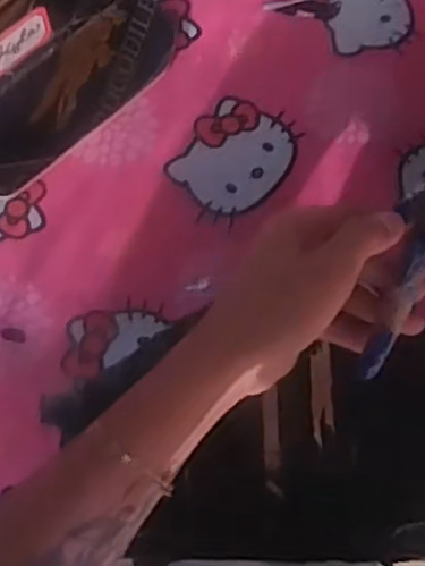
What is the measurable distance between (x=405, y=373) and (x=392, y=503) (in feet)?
0.251

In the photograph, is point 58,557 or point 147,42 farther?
point 147,42

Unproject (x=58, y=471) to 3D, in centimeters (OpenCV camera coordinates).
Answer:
(-7.2, 8.6, 36.2)

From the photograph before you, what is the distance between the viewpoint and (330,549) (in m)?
0.490

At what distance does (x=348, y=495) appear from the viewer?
1.626 ft

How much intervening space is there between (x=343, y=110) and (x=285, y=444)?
228 millimetres

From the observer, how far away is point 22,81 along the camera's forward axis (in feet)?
1.688

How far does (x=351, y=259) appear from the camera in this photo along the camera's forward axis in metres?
0.391

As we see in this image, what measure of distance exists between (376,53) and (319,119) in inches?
2.73

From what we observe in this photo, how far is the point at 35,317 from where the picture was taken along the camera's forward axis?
0.490 meters

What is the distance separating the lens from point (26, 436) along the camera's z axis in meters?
0.481

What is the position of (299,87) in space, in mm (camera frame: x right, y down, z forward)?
(63, -140, 535)

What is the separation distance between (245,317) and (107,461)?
0.095 m

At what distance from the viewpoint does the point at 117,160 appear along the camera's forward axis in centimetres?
51.6

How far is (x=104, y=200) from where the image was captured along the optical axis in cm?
51.1

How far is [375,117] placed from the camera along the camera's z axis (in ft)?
1.756

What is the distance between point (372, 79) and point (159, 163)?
0.545 feet

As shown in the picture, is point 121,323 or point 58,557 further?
point 121,323

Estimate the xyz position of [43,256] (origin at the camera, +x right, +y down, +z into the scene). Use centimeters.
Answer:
(-11.3, -1.7, 50.0)

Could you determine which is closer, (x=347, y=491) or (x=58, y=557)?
(x=58, y=557)
